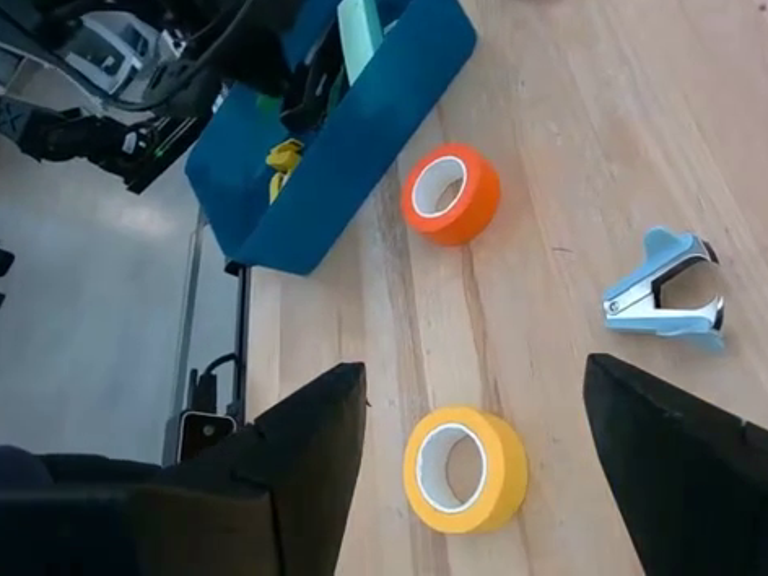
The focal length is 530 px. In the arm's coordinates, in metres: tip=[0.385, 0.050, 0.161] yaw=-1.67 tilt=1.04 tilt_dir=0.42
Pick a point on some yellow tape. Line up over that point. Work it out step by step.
Yellow tape: pixel (456, 516)
Where the gripper would land: (698, 470)
Error right in the picture ≈ -0.105 m
Error up in the picture ≈ -0.014 m
Picture right, in the arm's axes = (cos(yaw), sin(yaw)) = (cos(-1.67), sin(-1.67)) = (-0.099, -0.995)
Picture up, in the arm's axes = (-sin(yaw), cos(yaw)) = (0.995, -0.099)
Move = error right × picture right + error up × picture up = -0.105 × (-0.099, -0.995) + (-0.014) × (0.995, -0.099) = (-0.004, 0.106) m
New position = tip + move = (0.385, 0.050) + (-0.004, 0.106) = (0.381, 0.156) m
Length of the move = √((-0.004)² + 0.106²) = 0.106 m
Lined up before moving (within 0.02 m)? 0.106 ≥ 0.02, so no
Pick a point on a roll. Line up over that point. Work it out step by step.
Roll: pixel (451, 223)
Where the gripper would land: (698, 470)
Error right in the picture ≈ -0.098 m
Error up in the picture ≈ 0.149 m
Picture right, in the arm's axes = (cos(yaw), sin(yaw)) = (cos(-1.67), sin(-1.67)) = (-0.099, -0.995)
Picture up, in the arm's axes = (-sin(yaw), cos(yaw)) = (0.995, -0.099)
Move = error right × picture right + error up × picture up = -0.098 × (-0.099, -0.995) + 0.149 × (0.995, -0.099) = (0.158, 0.083) m
New position = tip + move = (0.385, 0.050) + (0.158, 0.083) = (0.543, 0.133) m
Length of the move = √(0.158² + 0.083²) = 0.178 m
Lined up before moving (within 0.02 m)? 0.178 ≥ 0.02, so no
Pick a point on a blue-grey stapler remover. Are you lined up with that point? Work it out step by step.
Blue-grey stapler remover: pixel (637, 314)
Where the gripper would land: (698, 470)
Error right in the picture ≈ -0.006 m
Error up in the picture ≈ 0.066 m
Picture right, in the arm's axes = (cos(yaw), sin(yaw)) = (cos(-1.67), sin(-1.67)) = (-0.099, -0.995)
Picture up, in the arm's axes = (-sin(yaw), cos(yaw)) = (0.995, -0.099)
Move = error right × picture right + error up × picture up = -0.006 × (-0.099, -0.995) + 0.066 × (0.995, -0.099) = (0.066, -0.001) m
New position = tip + move = (0.385, 0.050) + (0.066, -0.001) = (0.451, 0.049) m
Length of the move = √(0.066² + (-0.001)²) = 0.066 m
Lined up (within 0.02 m)? 0.066 ≥ 0.02, so no
